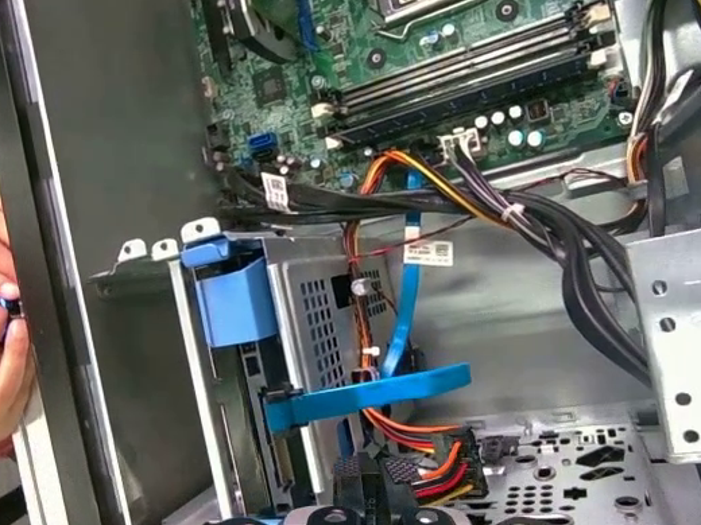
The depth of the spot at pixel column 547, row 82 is 11 in.
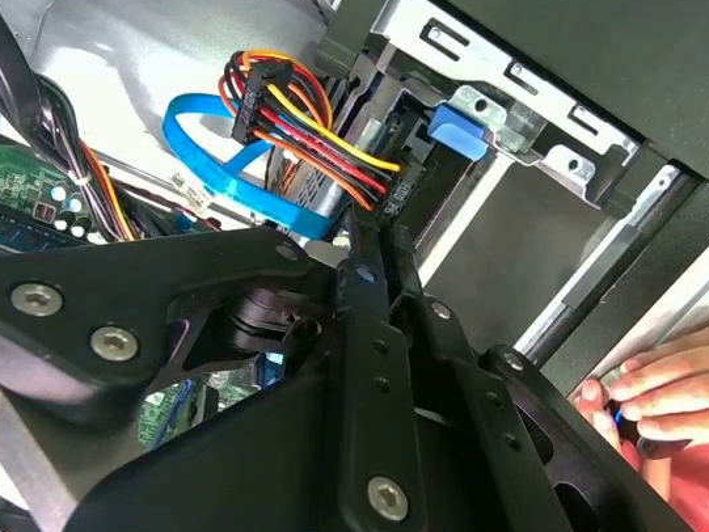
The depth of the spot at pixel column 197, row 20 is 10 in.
